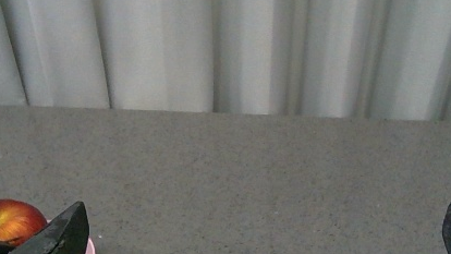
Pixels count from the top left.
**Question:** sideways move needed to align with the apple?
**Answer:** Left 18.2 centimetres

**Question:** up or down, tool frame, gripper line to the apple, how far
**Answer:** Down 18.3 centimetres

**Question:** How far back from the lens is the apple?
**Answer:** 35.5 centimetres

